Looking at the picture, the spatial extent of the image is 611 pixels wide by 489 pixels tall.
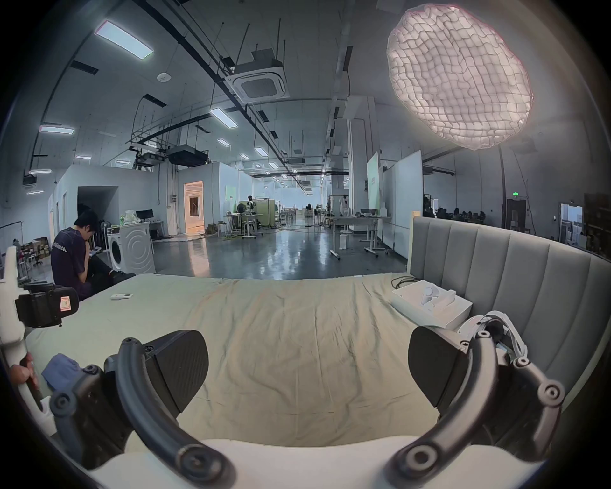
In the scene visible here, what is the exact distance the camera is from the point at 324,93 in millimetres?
4635

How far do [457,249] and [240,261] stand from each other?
10.859 feet

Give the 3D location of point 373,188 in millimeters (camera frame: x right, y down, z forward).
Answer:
(1630, -1337, 4001)

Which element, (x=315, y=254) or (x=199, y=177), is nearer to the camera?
(x=315, y=254)

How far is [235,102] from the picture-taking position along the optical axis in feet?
10.895

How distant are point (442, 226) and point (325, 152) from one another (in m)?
7.538

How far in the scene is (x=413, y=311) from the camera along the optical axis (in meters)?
0.552

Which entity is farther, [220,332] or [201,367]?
[220,332]

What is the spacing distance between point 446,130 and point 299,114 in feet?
22.533

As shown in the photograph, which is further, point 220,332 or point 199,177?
point 199,177

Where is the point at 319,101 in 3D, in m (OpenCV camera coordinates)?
(0.489, -5.126, 5.185)

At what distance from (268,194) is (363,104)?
515.4 centimetres

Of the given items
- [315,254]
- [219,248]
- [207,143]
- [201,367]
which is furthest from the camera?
[207,143]

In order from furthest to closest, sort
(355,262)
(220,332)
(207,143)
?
(207,143) > (355,262) > (220,332)

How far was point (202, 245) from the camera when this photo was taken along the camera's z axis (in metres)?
4.772

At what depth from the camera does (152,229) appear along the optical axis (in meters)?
5.738

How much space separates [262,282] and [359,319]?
58.4 cm

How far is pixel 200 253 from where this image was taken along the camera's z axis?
3.969m

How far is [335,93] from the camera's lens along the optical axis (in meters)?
3.976

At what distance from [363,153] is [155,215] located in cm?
849.9

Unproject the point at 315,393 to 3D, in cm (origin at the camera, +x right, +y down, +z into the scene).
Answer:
(2.2, 33.9, 32.1)

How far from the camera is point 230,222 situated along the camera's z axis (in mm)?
6572

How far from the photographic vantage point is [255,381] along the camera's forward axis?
35.1cm
